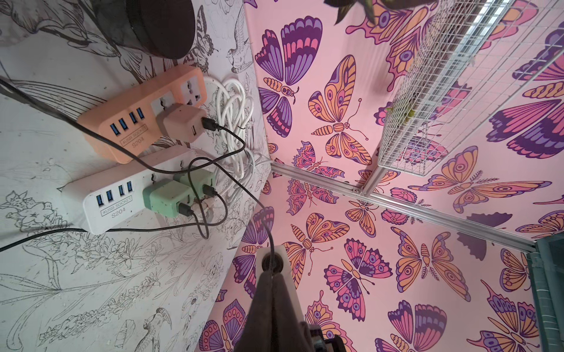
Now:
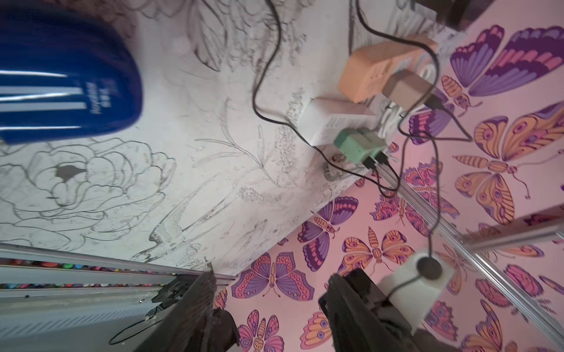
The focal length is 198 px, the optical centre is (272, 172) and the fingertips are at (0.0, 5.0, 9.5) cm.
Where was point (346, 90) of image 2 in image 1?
[105, 156]
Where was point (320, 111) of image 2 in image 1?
[74, 198]
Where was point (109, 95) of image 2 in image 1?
out of view
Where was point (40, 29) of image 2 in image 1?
out of view
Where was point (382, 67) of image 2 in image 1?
[125, 118]
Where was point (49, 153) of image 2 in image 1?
out of view
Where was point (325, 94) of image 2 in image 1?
[84, 171]
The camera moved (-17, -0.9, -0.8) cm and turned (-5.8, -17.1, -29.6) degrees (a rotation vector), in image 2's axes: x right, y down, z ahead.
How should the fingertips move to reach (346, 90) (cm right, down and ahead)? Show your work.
Same point in image 1: (105, 156)
Lens distortion: small
With the camera's turn undone = (105, 156) rotated by (5.8, 17.1, 29.6) degrees = (211, 84)
Disparity in x = 211 - 346 = -135 px
Pixels from centre = 211 - 272 = -61 px
Depth = (focal length * move right - pixels from centre * move ahead) / disparity = (198 * (-17) - (-61) * (-0.8)) / (-135) = (-3366 - 48.8) / (-135) = -3414.8 / (-135) = 25.3 cm
Right of the camera ~ 9.5 cm
Down from the camera ~ -9.9 cm
Offset = (right, down, depth) - fingertips = (9.5, -9.9, 25.3) - (0.0, 5.0, 9.5) = (9.5, -14.9, 15.8) cm
Between the fingers? no
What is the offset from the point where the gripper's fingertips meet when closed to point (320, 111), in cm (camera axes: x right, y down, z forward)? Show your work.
Same point in image 1: (74, 198)
Lens distortion: small
With the camera's turn undone = (74, 198) rotated by (5.8, 17.1, 29.6) degrees = (178, 106)
Disparity in x = 178 - 320 = -142 px
Pixels from centre = 178 - 272 = -94 px
Depth = (focal length * move right - pixels from centre * move ahead) / disparity = (198 * (-17) - (-94) * (-0.8)) / (-142) = (-3366 - 75.2) / (-142) = -3441.2 / (-142) = 24.2 cm
Right of the camera ~ 5.9 cm
Down from the camera ~ -7.0 cm
Offset = (right, down, depth) - fingertips = (5.9, -7.0, 24.2) - (0.0, 5.0, 9.5) = (5.9, -12.0, 14.7) cm
Between the fingers? no
